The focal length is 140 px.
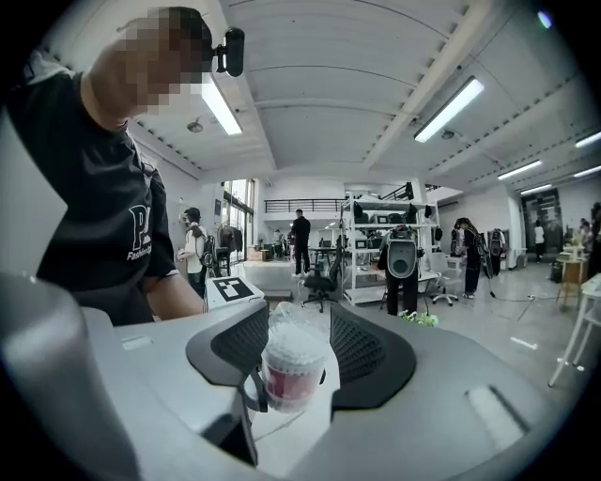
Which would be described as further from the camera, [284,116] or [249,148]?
[249,148]

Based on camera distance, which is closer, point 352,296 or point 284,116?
point 284,116

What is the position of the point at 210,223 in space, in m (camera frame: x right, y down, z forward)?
(-2.437, -0.284, 3.376)

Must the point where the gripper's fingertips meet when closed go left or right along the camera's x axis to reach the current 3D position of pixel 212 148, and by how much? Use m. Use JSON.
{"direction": "left", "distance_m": 1.674}

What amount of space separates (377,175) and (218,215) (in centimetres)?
429.8

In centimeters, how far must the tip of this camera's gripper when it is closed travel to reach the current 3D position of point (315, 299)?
274.4

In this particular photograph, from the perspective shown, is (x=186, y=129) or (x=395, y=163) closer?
(x=186, y=129)

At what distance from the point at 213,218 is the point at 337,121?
3.66 metres

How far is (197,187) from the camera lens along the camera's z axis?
2.85m

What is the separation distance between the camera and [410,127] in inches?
62.65

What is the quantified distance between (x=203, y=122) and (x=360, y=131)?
2425 mm

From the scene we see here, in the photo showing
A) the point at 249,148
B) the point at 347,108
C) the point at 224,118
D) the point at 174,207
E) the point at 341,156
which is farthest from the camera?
the point at 341,156

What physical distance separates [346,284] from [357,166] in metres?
2.59

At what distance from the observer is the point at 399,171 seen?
9.324ft

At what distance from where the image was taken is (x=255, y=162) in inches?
108.97

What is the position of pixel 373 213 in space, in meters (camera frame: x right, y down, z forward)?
(1.329, -0.377, 2.481)

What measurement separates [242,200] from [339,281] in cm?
408.4

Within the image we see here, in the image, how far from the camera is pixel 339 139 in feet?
7.11

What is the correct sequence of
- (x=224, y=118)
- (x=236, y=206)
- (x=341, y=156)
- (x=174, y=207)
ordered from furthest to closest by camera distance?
(x=236, y=206) > (x=341, y=156) > (x=174, y=207) > (x=224, y=118)

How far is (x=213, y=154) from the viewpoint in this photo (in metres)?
2.33

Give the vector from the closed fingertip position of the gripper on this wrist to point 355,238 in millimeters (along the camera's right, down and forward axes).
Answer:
(914, 21, 2230)

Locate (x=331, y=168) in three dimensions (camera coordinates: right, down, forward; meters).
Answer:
(0.646, -1.429, 2.906)

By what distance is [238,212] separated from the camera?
474.6 cm

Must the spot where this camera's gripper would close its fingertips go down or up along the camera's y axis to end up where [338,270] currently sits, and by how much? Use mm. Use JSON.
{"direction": "down", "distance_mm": 606}

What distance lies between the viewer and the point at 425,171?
9.193ft

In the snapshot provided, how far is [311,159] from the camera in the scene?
9.198ft

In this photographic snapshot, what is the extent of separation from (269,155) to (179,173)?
76.93 inches
